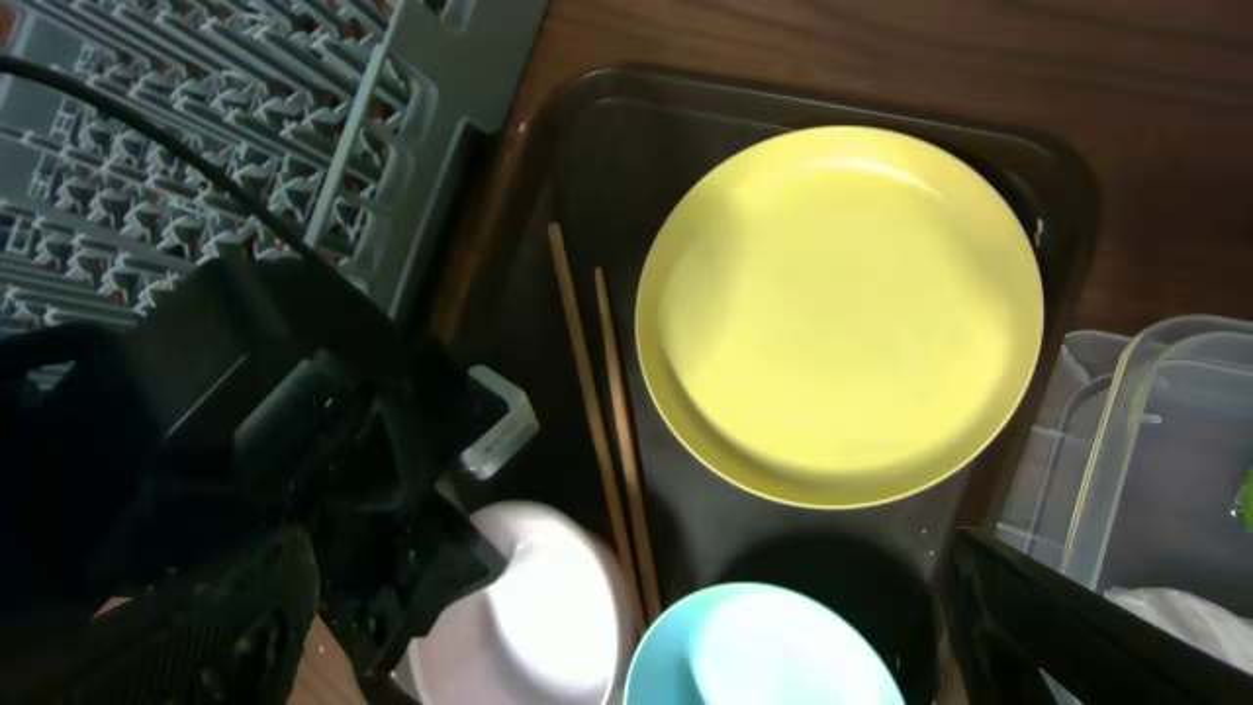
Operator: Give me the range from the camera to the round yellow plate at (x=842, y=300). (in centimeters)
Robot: 31.7cm.
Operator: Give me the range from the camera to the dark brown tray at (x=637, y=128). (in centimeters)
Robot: 37.8cm.
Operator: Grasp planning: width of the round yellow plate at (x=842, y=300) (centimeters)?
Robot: 18.5cm.
